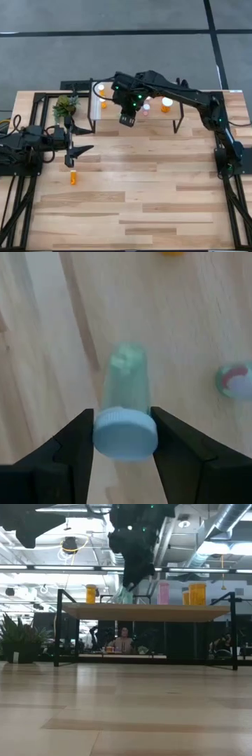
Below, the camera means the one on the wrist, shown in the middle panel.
What's the distance to the teal bottle at pixel (122, 385) from the camera position? A rough figure will do.
103 millimeters

Shift needed to aim at the teal bottle at pixel (122, 385), excluding any forward motion? A rough figure will do.
right by 0 millimeters / up by 17 millimeters

